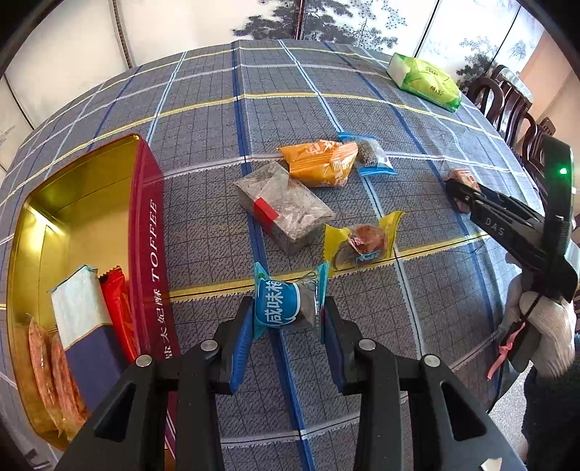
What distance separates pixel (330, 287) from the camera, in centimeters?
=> In this image, the depth of pixel (330, 287) is roughly 14.8 centimeters.
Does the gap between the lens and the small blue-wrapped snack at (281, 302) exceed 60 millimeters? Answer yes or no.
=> Yes
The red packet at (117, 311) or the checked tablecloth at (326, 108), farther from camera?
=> Checking the red packet at (117, 311) against the checked tablecloth at (326, 108), the farther from the camera turns out to be the checked tablecloth.
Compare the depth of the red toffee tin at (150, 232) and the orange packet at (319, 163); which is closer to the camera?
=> Between the red toffee tin at (150, 232) and the orange packet at (319, 163), the one closer to the camera is the red toffee tin.
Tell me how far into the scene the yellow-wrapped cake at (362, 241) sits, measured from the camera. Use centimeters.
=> The camera sees the yellow-wrapped cake at (362, 241) at a depth of 13.2 centimeters.
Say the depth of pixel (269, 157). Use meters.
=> Pixel (269, 157) is at a depth of 0.186 meters.
